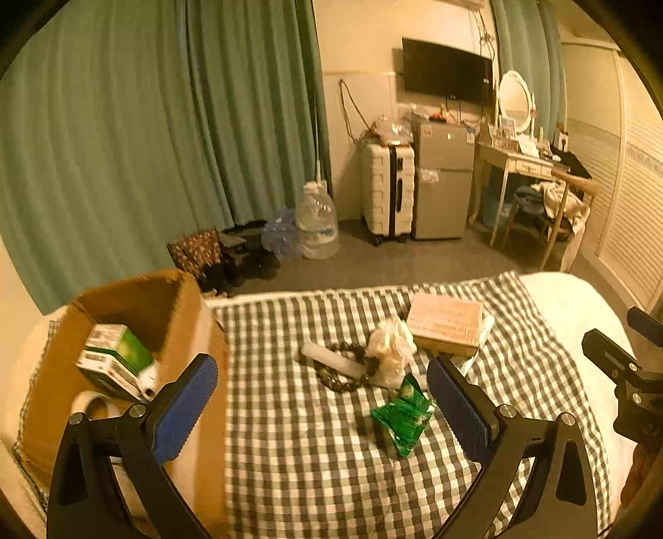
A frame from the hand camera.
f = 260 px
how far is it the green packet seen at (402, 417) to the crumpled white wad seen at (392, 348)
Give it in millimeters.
74 mm.
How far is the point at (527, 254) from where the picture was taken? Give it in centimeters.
136.7 cm.
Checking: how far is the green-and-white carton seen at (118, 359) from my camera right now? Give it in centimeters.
23.4 cm.
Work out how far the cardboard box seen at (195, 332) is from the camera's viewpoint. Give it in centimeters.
22.5 cm.
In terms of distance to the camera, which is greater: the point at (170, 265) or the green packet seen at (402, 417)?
The point at (170, 265).
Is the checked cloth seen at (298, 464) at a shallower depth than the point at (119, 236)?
Yes.
